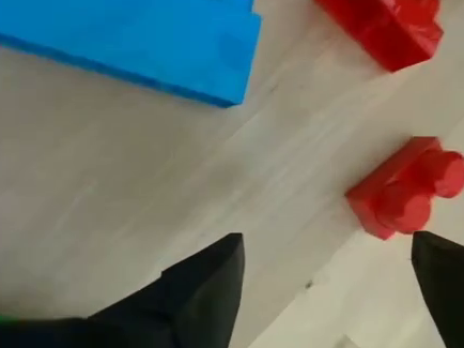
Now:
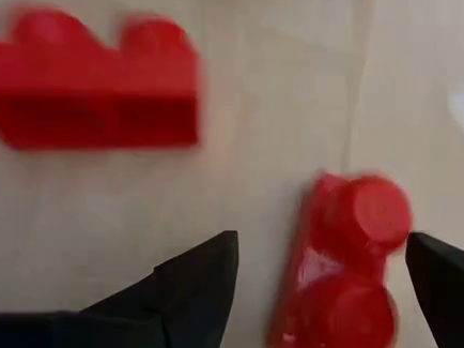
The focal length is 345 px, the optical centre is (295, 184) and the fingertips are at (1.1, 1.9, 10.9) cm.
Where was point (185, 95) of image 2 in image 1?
[428, 54]
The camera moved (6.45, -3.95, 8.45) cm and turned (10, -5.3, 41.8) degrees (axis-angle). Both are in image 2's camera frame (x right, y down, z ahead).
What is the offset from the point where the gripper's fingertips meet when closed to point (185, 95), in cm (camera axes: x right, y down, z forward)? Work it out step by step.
In image 1: (428, 54)
Lens distortion: small
With the camera's turn undone = (428, 54) rotated by (-10, 5.3, -41.8) degrees = (356, 49)
Parallax in x = 356 - 185 = 171 px
Pixels from centre = 356 - 295 = 61 px
Depth = (focal length * move right - pixels from centre * move ahead) / parallax = (345 * 6.45 - 61 * 8.45) / 171 = (2225.25 - 515.45) / 171 = 1709.8 / 171 = 10.0 cm
Right of the camera = (x - centre x) * depth / focal length = (185 - 295) * 10.0 / 345 = -3.2 cm
Down from the camera = (y - centre y) * depth / focal length = (95 - 184) * 10.0 / 345 = -2.6 cm
Offset = (right, down, depth) - fingertips = (-3.2, -2.6, 10.0) - (1.1, 1.9, 10.9) = (-4.3, -4.5, -0.9) cm
Between the fingers? no
